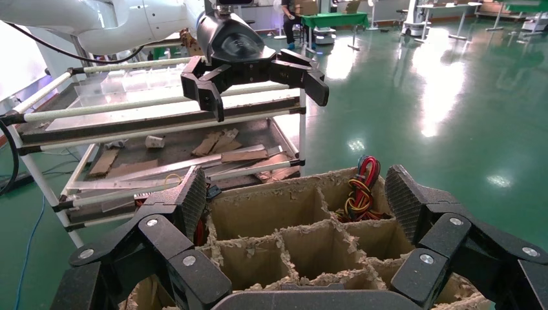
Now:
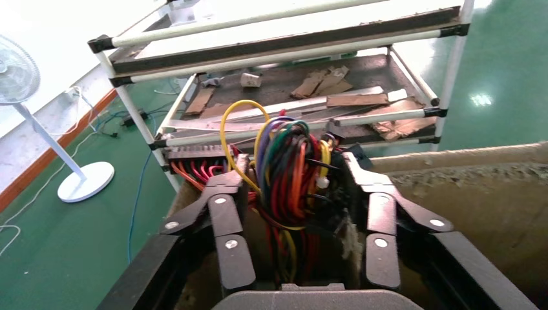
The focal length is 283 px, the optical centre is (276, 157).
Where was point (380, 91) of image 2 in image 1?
[262, 148]
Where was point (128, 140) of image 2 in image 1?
[8, 207]
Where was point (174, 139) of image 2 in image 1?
[80, 200]
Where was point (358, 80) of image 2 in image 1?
[246, 139]
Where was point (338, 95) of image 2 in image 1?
[230, 153]
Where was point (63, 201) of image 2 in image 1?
out of view
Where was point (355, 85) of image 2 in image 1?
[243, 144]
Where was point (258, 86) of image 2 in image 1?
[162, 146]
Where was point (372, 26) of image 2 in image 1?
[245, 107]
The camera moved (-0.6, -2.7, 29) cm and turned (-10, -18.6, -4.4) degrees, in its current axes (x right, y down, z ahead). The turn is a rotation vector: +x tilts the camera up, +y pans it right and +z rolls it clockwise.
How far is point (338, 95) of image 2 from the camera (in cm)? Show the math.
In image 1: (230, 153)
Lens distortion: small
With the camera's turn undone = (230, 153) rotated by (10, 18.6, 4.4) degrees = (325, 103)
Shift in x = 325 − 338 = -13 px
Pixels from centre = 325 − 276 = 49 px
Depth = (focal length × move right − pixels from centre × move ahead) ÷ shift = (283 × (-0.6) − 49 × 29) ÷ (-13) = (-169.8 − 1421) ÷ (-13) = -1590.8 ÷ (-13) = 122.4 cm
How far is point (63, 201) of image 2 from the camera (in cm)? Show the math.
In image 1: out of view, so can't triangulate
Estimated depth ≈ 180.4 cm
